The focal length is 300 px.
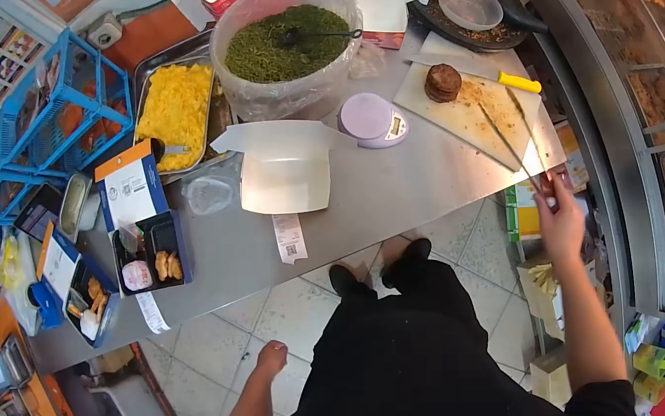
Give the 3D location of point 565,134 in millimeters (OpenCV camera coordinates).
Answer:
(1214, -432, 1229)

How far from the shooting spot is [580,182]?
123.9 cm

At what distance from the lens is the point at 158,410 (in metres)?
1.348

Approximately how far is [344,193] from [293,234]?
0.459ft

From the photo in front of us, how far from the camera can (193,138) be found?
63.2cm

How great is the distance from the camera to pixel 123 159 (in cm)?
60.1

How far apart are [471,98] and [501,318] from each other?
1383mm

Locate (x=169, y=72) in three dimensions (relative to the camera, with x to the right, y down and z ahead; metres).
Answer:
(-0.411, -0.342, 0.622)

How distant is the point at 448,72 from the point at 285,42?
1.194ft

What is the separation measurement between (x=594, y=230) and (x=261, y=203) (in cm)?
169.1

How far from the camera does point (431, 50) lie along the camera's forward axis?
66.6 cm

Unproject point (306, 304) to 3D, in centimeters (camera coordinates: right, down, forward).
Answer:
(-13.7, 48.5, 148.7)

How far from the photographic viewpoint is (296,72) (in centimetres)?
51.0

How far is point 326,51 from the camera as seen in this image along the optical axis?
511mm

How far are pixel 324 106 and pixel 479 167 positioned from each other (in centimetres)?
38.4

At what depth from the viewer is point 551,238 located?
405 millimetres

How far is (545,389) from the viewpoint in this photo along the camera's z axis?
1030 millimetres

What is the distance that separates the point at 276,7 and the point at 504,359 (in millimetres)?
1979
